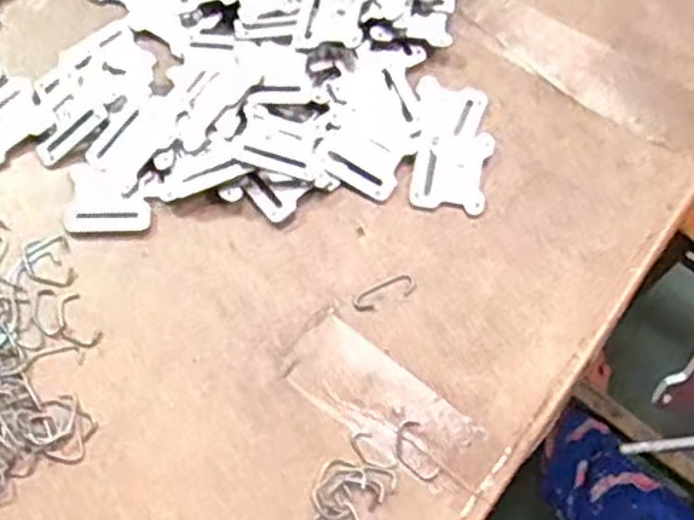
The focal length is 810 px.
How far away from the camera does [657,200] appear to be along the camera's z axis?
0.48 metres

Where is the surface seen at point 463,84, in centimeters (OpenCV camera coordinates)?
(7.4, -11.0, 52.1)

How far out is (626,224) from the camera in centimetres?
48.0

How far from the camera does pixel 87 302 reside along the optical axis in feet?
1.54

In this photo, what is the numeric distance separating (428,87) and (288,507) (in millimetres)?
268

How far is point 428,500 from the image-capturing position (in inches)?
16.76

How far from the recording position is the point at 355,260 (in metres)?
0.48

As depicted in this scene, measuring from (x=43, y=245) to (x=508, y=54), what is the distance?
31.4 centimetres

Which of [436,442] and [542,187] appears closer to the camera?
[436,442]

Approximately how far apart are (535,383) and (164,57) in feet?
1.01

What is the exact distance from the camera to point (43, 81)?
516mm

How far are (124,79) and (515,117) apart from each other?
0.24 m

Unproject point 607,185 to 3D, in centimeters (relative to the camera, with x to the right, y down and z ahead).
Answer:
(15.6, -4.4, 49.0)

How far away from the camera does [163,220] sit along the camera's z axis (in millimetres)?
486

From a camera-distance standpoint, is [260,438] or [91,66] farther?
[91,66]

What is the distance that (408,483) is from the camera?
42.8 cm

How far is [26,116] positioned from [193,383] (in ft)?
0.68

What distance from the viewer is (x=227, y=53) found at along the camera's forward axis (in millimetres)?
515

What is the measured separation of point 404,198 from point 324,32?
0.12 meters

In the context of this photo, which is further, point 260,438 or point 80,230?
point 80,230

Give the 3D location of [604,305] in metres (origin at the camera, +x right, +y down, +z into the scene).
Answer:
(0.146, 0.026, 0.461)
